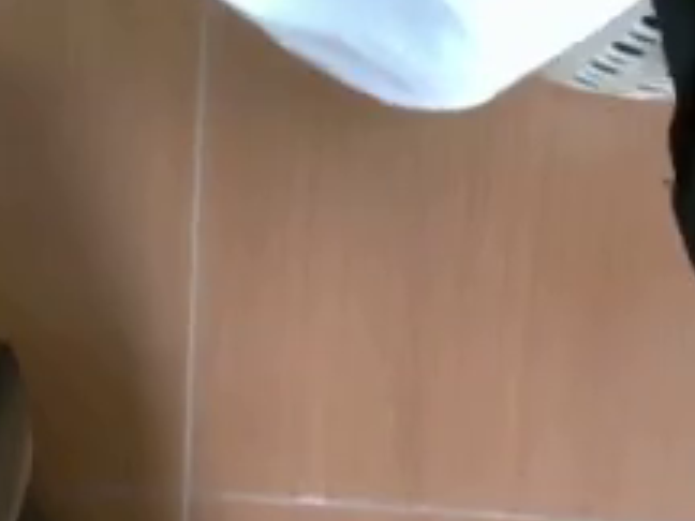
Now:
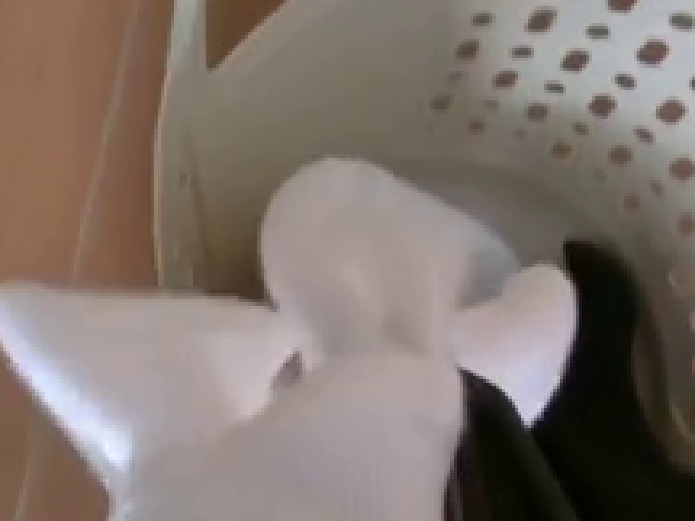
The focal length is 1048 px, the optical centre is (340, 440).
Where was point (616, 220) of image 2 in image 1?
out of view
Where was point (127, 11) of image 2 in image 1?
out of view
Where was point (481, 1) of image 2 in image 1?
out of view
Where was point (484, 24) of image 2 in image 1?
out of view
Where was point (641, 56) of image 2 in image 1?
out of view
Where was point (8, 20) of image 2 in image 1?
out of view
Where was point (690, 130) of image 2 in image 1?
out of view
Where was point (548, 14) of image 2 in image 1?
out of view
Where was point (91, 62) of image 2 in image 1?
out of view
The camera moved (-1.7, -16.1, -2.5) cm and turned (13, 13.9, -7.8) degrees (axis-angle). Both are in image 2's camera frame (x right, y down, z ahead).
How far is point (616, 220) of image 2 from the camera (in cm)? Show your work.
In image 1: out of view, so can't triangulate
Depth ≈ 72.8 cm
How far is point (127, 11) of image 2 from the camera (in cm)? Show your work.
In image 1: out of view, so can't triangulate
Depth ≈ 76.4 cm
